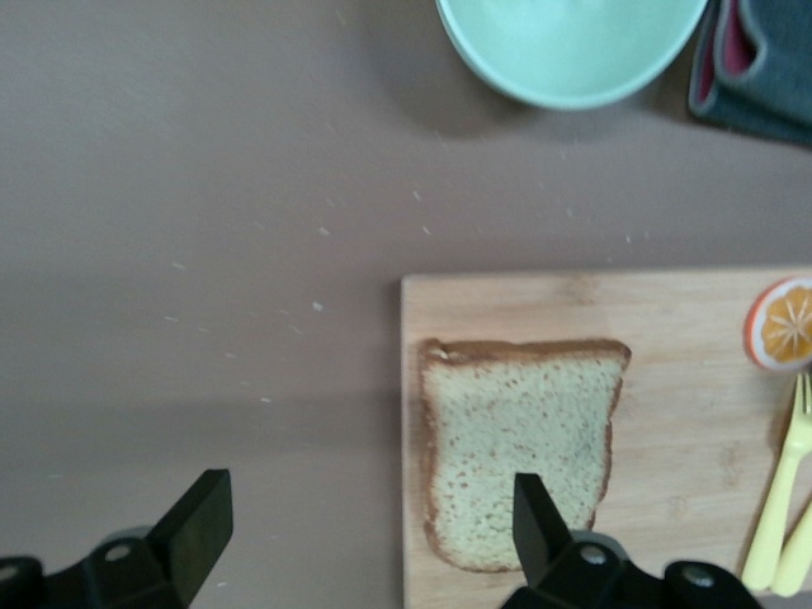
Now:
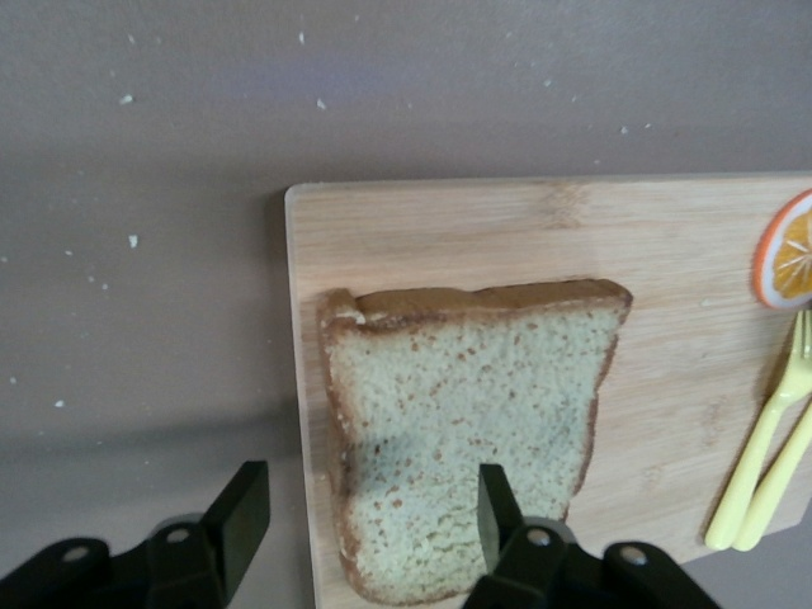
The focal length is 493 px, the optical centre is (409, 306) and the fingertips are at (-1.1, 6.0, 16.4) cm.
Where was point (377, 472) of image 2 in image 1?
[451, 459]
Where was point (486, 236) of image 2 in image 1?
[527, 308]
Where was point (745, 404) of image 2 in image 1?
[761, 451]
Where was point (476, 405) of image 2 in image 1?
[519, 419]
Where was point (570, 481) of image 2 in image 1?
[594, 489]
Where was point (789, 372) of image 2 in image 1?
[795, 425]
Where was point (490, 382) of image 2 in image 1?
[528, 404]
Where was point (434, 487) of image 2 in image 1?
[490, 477]
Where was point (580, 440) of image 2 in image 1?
[600, 456]
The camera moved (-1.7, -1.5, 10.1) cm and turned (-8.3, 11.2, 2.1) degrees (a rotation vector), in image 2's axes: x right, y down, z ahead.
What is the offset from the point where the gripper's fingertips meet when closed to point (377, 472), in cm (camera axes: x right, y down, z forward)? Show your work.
Same point in image 1: (451, 459)
Lens distortion: small
Corrected for the turn = (451, 459) rotated by (8.3, -11.2, -2.1) degrees = (359, 384)
Parallax in y = 384 - 472 = -88 px
Pixels from centre = 384 - 306 = 78 px
Depth = (focal length * move down - pixels from centre * move ahead) / parallax = (493 * (-1.5) - 78 * 10.1) / (-88) = (-739.5 - 787.8) / (-88) = -1527.3 / (-88) = 17.4 cm
Right of the camera = (x - centre x) * depth / focal length = (377 - 409) * 17.4 / 493 = -1.1 cm
Down from the camera = (y - centre y) * depth / focal length = (472 - 306) * 17.4 / 493 = 5.9 cm
Offset = (right, down, depth) - fingertips = (-1.1, 5.9, 17.4) - (-1.1, 6.0, 16.4) = (0.0, -0.1, 1.0) cm
Between the fingers? maybe
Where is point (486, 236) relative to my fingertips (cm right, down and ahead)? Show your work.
Same point in image 1: (527, 308)
Lens distortion: small
Corrected for the turn = (527, 308) rotated by (8.3, -11.2, -2.1) degrees = (428, 234)
Parallax in x = 428 - 486 = -58 px
Pixels from centre = 428 - 409 = 19 px
Depth = (focal length * move right - pixels from centre * move ahead) / parallax = (493 * (-1.7) - 19 * 10.1) / (-58) = (-838.1 - 191.9) / (-58) = -1030 / (-58) = 17.8 cm
Right of the camera = (x - centre x) * depth / focal length = (486 - 409) * 17.8 / 493 = 2.8 cm
Down from the camera = (y - centre y) * depth / focal length = (236 - 306) * 17.8 / 493 = -2.5 cm
Offset = (right, down, depth) - fingertips = (2.8, -2.5, 17.8) - (-1.1, 6.0, 16.4) = (3.9, -8.5, 1.4) cm
Between the fingers? no
